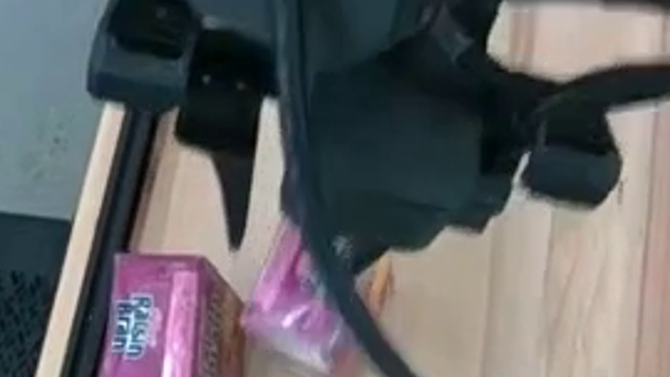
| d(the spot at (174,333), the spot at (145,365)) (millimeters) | 20 |
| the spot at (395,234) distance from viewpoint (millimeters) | 252 |
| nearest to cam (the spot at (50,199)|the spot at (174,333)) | spot at (174,333) |
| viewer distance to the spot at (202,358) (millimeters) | 362 |
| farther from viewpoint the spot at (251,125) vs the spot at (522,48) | spot at (522,48) |
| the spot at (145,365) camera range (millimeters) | 349 |
